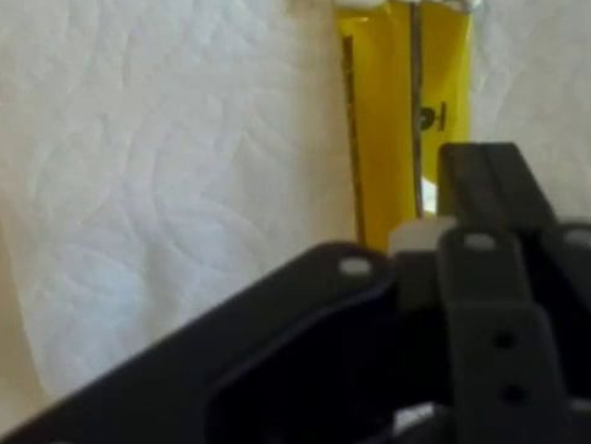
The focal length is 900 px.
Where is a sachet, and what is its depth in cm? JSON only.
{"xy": [385, 121], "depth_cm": 18.9}
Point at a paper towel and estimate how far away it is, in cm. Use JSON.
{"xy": [122, 12], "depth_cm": 18.3}
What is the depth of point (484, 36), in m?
0.186
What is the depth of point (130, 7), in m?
0.183
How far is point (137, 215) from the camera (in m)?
0.200
